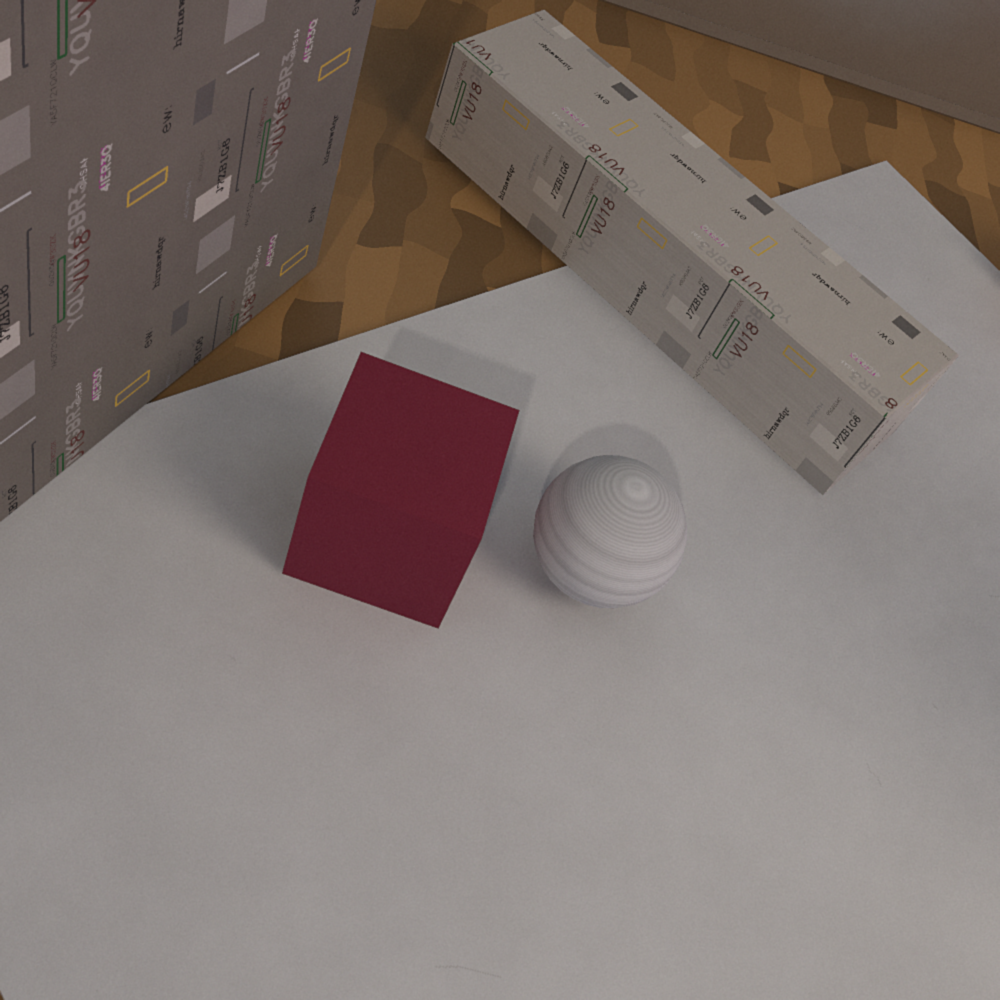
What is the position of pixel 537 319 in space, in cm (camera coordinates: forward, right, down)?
(42.5, 1.3, -6.1)

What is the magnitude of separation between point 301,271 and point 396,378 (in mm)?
88

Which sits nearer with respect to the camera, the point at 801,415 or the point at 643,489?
the point at 643,489

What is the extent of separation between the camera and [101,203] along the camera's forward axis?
27.7 cm

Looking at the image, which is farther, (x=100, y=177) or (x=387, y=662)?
(x=387, y=662)

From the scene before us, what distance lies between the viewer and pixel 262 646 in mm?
327

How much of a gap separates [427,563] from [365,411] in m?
0.042

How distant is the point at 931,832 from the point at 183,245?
0.843ft

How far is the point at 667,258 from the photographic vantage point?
1.347ft

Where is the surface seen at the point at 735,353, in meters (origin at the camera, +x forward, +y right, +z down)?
(0.410, 0.077, -0.048)

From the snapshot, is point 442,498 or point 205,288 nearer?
point 442,498

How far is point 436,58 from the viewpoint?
0.498 meters

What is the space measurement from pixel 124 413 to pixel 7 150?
12.1cm

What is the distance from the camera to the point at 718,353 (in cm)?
41.5

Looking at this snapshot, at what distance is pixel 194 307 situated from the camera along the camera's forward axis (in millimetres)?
349

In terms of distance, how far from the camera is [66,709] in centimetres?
30.3

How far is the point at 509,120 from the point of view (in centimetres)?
43.0

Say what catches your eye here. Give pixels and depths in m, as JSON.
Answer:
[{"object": "box", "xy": [685, 246], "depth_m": 0.403}]
